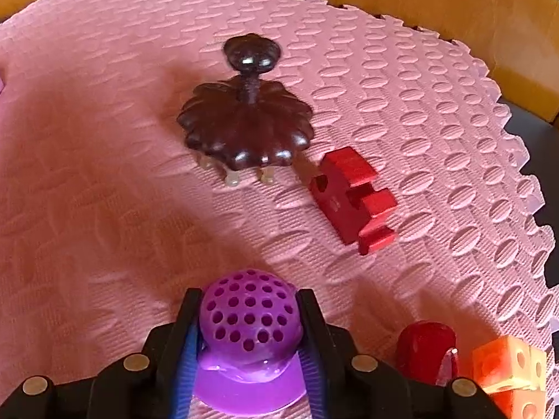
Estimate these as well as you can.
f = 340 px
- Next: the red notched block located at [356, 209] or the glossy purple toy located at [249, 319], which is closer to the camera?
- the glossy purple toy
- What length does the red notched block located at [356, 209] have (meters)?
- 0.047 m or so.
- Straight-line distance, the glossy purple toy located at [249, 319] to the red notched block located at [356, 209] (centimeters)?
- Straight line: 6.9 cm.
